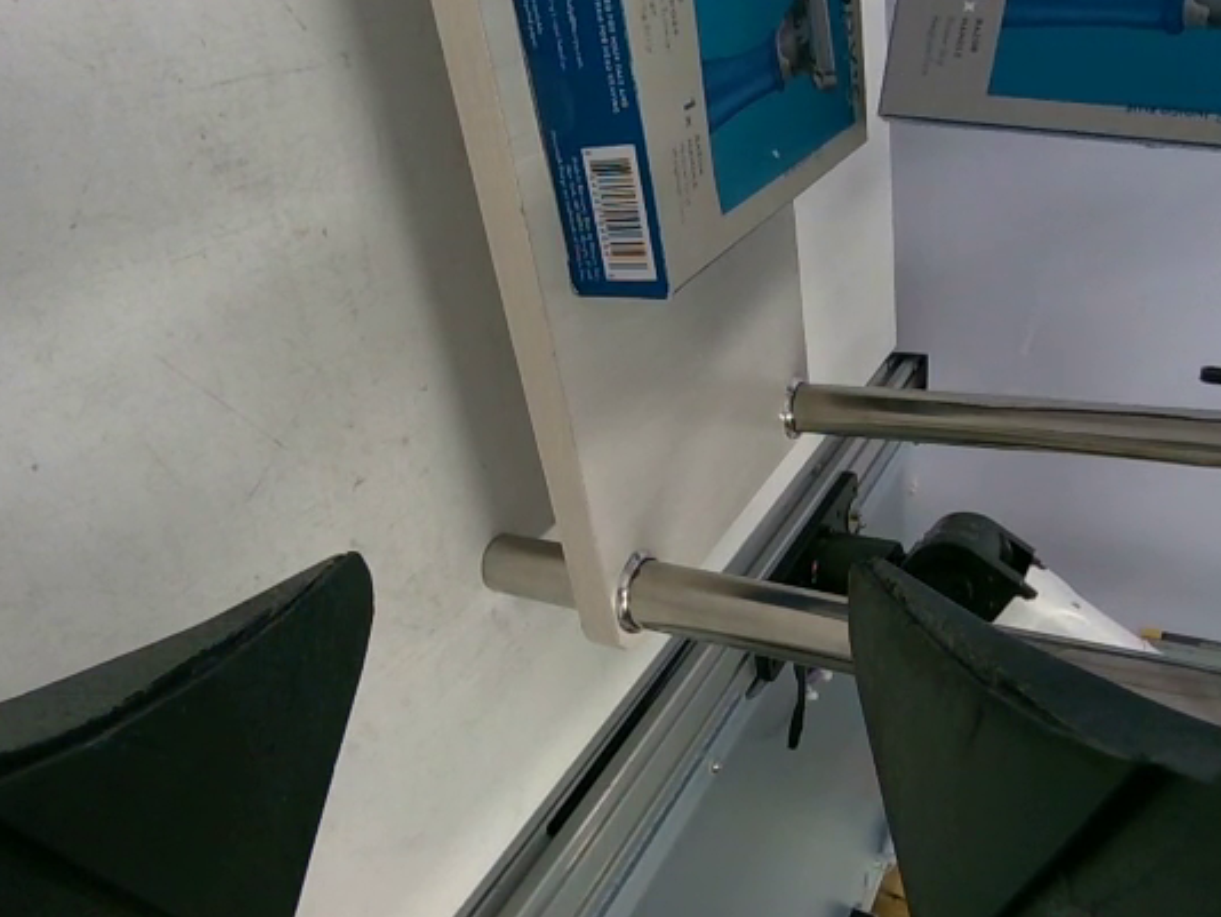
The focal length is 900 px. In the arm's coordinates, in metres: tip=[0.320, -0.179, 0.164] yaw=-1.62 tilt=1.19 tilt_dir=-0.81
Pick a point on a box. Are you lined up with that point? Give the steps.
Box: at (689, 37)
Spot straight below the gripper: (118, 488)
Offset right in the image ≈ 0.111 m
Offset up in the image ≈ 0.122 m
Image right, in the arm's axes = (cos(yaw), sin(yaw)) = (cos(-1.62), sin(-1.62)) = (-0.049, -0.999)
Image up, in the arm's axes = (-sin(yaw), cos(yaw)) = (0.999, -0.049)
Move = offset right × image right + offset up × image up = 0.111 × (-0.049, -0.999) + 0.122 × (0.999, -0.049) = (0.116, -0.117) m
New position = tip + move = (0.320, -0.179) + (0.116, -0.117) = (0.436, -0.296) m
Distance to move = √(0.116² + (-0.117)²) = 0.165 m
Lined up (within 0.02 m)? 0.165 ≥ 0.02, so no
